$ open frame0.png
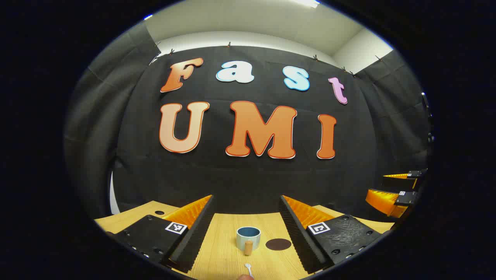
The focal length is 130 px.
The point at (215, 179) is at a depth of 57.8cm.
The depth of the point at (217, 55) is 60.2cm.
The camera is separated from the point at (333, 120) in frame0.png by 59.1cm.
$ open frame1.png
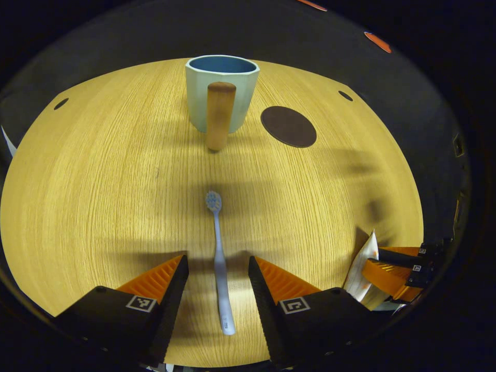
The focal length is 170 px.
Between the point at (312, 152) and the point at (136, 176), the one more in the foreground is the point at (136, 176).
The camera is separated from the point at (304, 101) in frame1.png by 32.0cm.
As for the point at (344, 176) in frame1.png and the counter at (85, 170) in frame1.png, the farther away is the point at (344, 176) in frame1.png.
